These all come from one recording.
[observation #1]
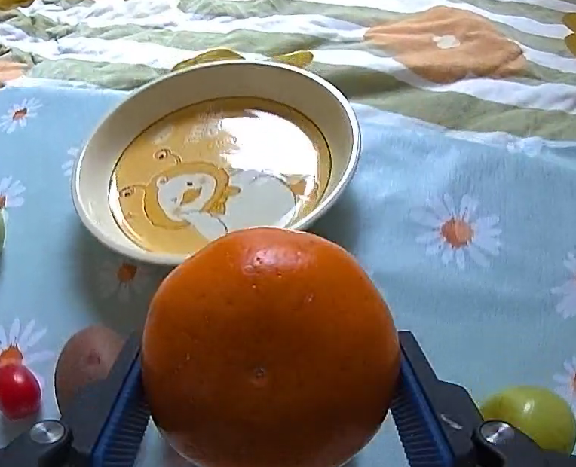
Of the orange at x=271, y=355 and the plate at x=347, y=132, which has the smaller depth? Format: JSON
{"estimate": "orange"}

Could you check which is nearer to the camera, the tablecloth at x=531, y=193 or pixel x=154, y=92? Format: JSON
{"estimate": "tablecloth at x=531, y=193"}

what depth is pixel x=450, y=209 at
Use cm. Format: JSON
{"estimate_cm": 30.1}

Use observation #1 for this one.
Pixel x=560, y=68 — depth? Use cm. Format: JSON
{"estimate_cm": 67.9}

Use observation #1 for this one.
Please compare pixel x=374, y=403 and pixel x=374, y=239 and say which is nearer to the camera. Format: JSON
{"estimate": "pixel x=374, y=403"}

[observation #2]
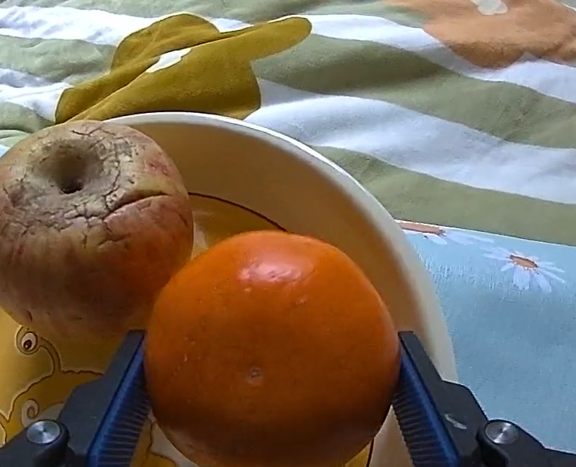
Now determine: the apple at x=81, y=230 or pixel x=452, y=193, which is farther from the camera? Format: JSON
{"estimate": "pixel x=452, y=193"}

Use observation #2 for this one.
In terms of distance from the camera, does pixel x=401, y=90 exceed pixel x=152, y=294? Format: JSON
{"estimate": true}

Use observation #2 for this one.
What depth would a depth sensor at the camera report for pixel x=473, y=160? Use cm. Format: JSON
{"estimate_cm": 41.7}

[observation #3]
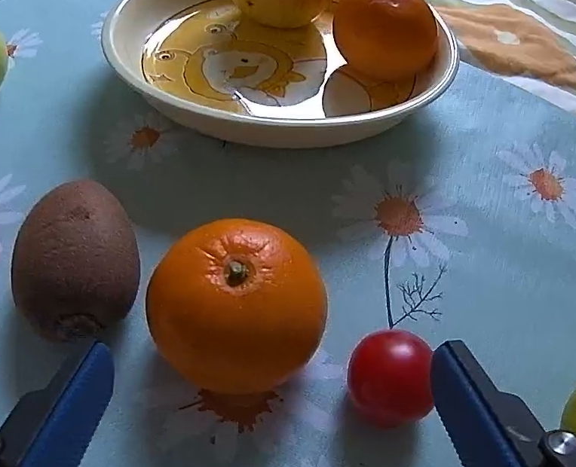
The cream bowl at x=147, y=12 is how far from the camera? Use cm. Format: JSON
{"estimate_cm": 26.0}

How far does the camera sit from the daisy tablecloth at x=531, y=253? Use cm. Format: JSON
{"estimate_cm": 20.0}

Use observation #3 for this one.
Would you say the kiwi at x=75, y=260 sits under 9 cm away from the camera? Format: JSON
{"estimate": false}

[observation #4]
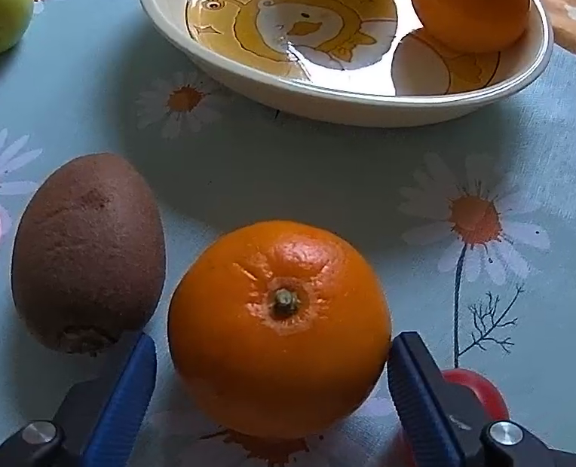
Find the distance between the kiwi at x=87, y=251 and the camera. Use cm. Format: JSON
{"estimate_cm": 11.6}

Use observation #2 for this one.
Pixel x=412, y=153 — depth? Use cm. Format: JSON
{"estimate_cm": 42.0}

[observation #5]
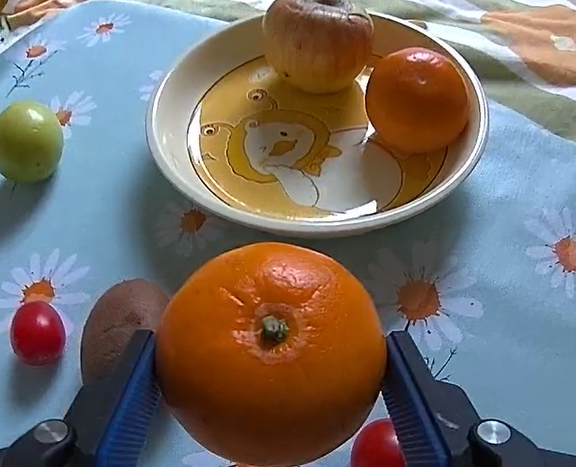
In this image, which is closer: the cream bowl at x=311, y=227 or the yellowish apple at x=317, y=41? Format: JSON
{"estimate": "cream bowl"}

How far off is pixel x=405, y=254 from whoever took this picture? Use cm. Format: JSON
{"estimate_cm": 23.6}

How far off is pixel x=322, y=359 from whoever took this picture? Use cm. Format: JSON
{"estimate_cm": 9.4}

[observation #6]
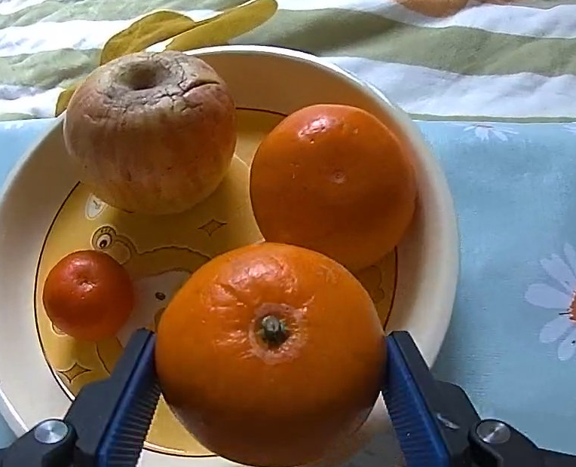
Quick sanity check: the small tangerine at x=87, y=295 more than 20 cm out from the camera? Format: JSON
{"estimate": false}

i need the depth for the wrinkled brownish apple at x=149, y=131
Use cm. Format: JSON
{"estimate_cm": 15.3}

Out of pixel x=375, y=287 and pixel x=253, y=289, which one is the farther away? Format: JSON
{"estimate": "pixel x=375, y=287"}

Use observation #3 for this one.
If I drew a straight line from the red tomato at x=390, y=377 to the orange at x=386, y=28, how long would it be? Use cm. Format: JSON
{"estimate_cm": 17.2}

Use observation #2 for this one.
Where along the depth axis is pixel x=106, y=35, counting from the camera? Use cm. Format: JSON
{"estimate_cm": 55.5}

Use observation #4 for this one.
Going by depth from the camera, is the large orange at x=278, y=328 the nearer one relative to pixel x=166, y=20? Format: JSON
{"estimate": true}

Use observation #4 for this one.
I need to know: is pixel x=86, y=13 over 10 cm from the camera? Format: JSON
{"estimate": true}

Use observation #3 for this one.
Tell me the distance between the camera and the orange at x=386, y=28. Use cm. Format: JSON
{"estimate_cm": 21.9}

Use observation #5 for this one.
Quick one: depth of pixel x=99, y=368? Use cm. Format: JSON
{"estimate_cm": 17.7}

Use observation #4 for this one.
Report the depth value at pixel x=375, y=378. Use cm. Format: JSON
{"estimate_cm": 10.8}

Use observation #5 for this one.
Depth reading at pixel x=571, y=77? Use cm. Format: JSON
{"estimate_cm": 56.9}

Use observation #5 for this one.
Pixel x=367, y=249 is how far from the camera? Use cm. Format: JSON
{"estimate_cm": 24.0}

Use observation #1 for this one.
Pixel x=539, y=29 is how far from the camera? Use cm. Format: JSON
{"estimate_cm": 77.3}

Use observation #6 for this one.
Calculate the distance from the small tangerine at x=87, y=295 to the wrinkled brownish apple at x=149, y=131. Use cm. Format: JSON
{"estimate_cm": 6.5}

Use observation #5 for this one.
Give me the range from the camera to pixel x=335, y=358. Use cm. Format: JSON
{"estimate_cm": 9.5}

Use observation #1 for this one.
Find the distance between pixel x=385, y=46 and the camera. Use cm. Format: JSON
{"estimate_cm": 73.7}

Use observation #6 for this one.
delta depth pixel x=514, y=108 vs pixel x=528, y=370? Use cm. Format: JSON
{"estimate_cm": 28.3}

